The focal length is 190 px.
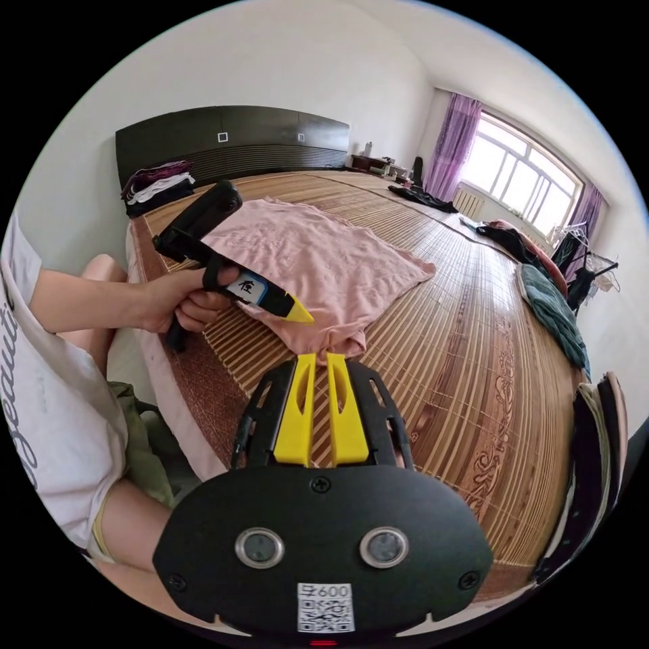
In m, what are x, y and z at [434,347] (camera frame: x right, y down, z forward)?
(0.171, 0.020, 0.271)

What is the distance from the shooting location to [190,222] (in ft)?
0.518

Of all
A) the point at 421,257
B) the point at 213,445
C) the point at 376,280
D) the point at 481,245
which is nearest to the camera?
the point at 213,445

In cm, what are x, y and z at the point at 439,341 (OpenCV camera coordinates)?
(18.6, 1.1, 28.0)

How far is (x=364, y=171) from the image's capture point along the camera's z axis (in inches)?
66.83

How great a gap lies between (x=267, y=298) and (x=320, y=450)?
15.8 cm

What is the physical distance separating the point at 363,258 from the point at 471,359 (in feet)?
0.943

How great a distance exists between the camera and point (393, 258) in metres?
0.406

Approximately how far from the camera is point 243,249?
365 mm

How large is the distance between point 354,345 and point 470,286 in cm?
39.9

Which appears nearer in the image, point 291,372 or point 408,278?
point 291,372

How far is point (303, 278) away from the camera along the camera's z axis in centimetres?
32.3

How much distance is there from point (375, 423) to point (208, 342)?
25.0 centimetres

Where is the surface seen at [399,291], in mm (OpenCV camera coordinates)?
(135, -77, 328)

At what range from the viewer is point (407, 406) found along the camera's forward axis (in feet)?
0.689

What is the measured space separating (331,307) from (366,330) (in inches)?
2.37

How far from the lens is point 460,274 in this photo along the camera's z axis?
17.31 inches

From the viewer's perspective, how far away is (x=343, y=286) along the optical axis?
0.320 m

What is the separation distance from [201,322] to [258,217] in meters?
0.436

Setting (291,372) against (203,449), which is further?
(203,449)

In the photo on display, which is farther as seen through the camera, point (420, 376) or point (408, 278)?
point (408, 278)

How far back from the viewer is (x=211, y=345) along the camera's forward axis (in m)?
0.237

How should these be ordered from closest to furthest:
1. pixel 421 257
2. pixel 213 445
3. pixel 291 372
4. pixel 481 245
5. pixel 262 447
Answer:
pixel 262 447, pixel 291 372, pixel 213 445, pixel 421 257, pixel 481 245
